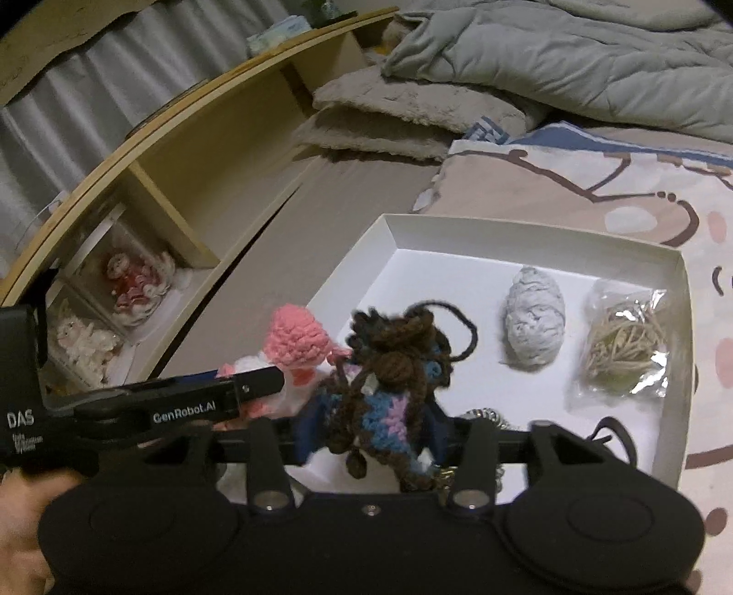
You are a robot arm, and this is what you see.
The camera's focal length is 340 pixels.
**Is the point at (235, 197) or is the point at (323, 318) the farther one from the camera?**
The point at (235, 197)

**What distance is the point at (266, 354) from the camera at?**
245 millimeters

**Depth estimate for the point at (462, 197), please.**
402 millimeters

